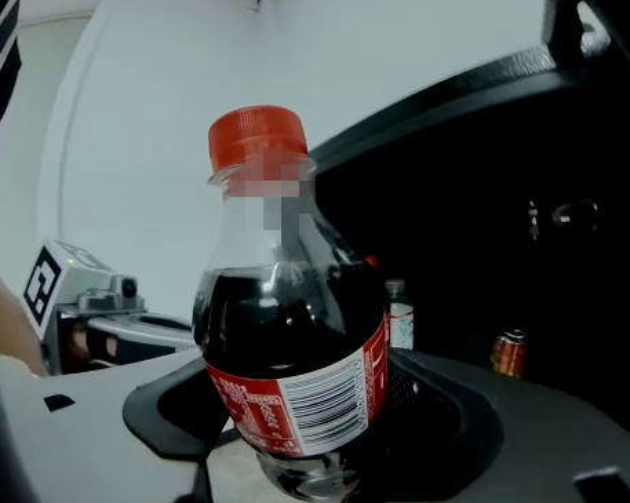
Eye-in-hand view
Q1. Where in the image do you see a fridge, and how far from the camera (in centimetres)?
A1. Not found.

Q2. How far is the small bottle at (397, 314) from me, looking through this camera (centimetres)? Just the number.
A2. 37.3

